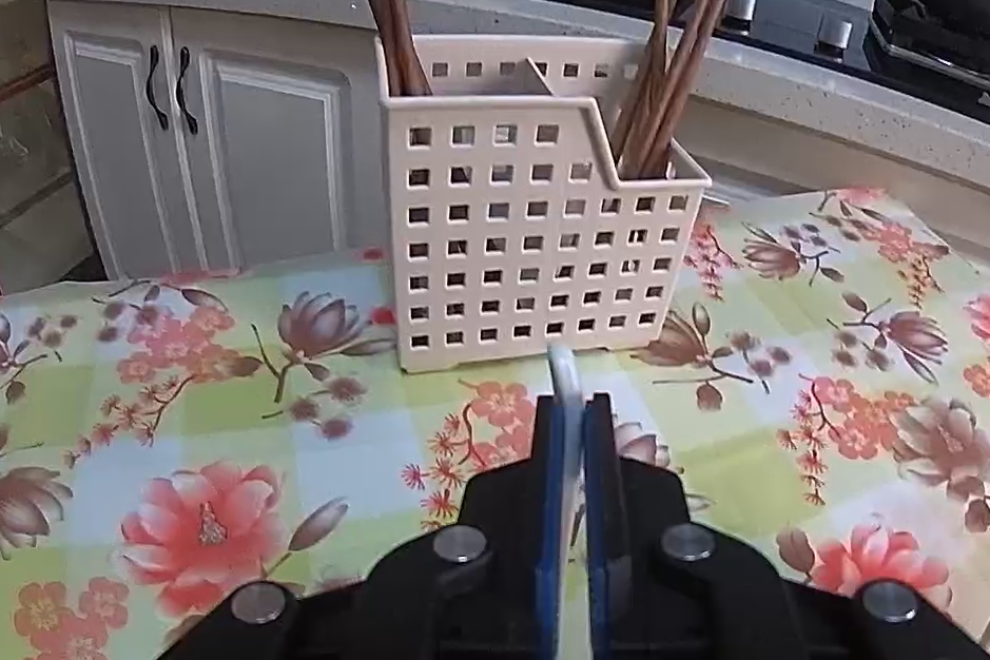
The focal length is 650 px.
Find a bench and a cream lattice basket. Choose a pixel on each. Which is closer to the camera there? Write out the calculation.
Bench: pixel (51, 408), depth ≈ 24.5 cm
Cream lattice basket: pixel (536, 239), depth ≈ 28.7 cm
Compare the depths: 24.5 < 28.7
Closer to the camera: bench
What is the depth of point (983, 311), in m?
0.43
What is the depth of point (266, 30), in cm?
66.6
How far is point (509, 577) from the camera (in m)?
0.08
